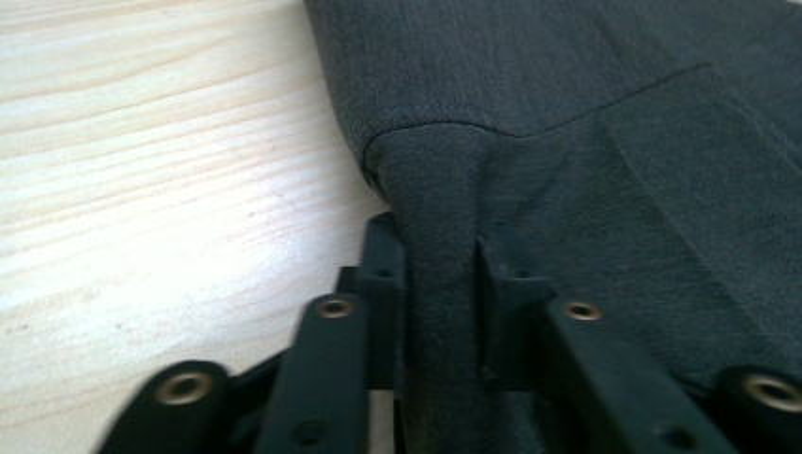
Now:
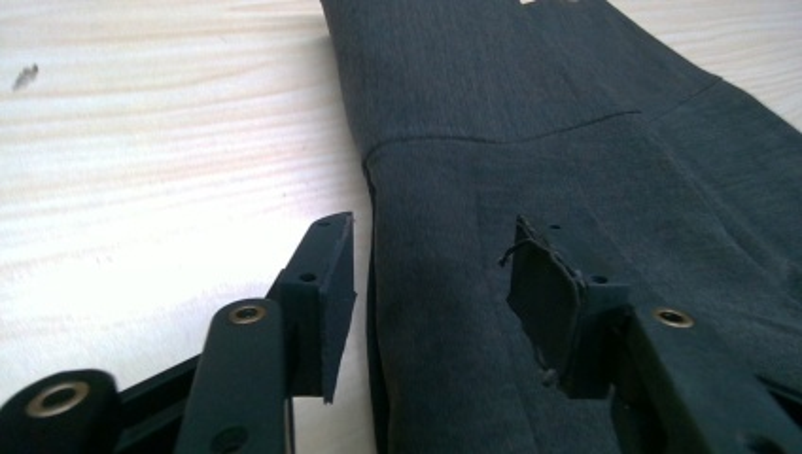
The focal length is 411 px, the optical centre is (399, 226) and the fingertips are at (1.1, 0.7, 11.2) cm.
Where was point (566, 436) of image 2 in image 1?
out of view
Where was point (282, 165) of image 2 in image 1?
[248, 174]
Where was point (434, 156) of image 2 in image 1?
[456, 145]
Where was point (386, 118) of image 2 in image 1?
[381, 95]
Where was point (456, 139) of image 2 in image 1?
[477, 125]
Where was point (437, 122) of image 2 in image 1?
[454, 98]
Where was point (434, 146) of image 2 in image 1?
[454, 133]
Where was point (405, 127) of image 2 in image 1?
[411, 107]
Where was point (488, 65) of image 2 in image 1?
[503, 19]
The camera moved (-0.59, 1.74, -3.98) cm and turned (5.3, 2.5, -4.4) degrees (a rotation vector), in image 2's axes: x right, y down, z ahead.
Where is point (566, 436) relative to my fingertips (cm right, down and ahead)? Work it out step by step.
Same point in image 1: out of view, so can't triangulate
Depth ≈ 11.7 cm
Right of the camera = (x - centre x) × depth / focal length = (566 - 399) × 11.7 / 411 = 4.8 cm
Down from the camera = (y - centre y) × depth / focal length = (436 - 226) × 11.7 / 411 = 6.0 cm
Offset = (right, down, depth) - fingertips = (4.8, 6.0, 11.7) - (1.1, 0.7, 11.2) = (3.7, 5.3, 0.5) cm
Between the fingers? no
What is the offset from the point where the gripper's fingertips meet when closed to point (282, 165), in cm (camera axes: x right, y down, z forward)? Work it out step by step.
Same point in image 1: (248, 174)
Lens distortion: small
With the camera's turn undone = (248, 174) rotated by (-5.3, -2.5, 4.4) degrees = (232, 200)
Shift in x = 232 - 282 = -50 px
Pixels from centre = 232 - 399 = -167 px
Depth = (focal length × move right - pixels from centre × move ahead) / shift = (411 × (-0.59) - (-167) × (-3.98)) / (-50) = (-242.49 - 664.66) / (-50) = -907.15 / (-50) = 18.1 cm
Right of the camera = (x - centre x) × depth / focal length = (282 - 399) × 18.1 / 411 = -5.2 cm
Down from the camera = (y - centre y) × depth / focal length = (165 - 226) × 18.1 / 411 = -2.7 cm
Offset = (right, down, depth) - fingertips = (-5.2, -2.7, 18.1) - (1.1, 0.7, 11.2) = (-6.3, -3.4, 6.9) cm
Between the fingers? no
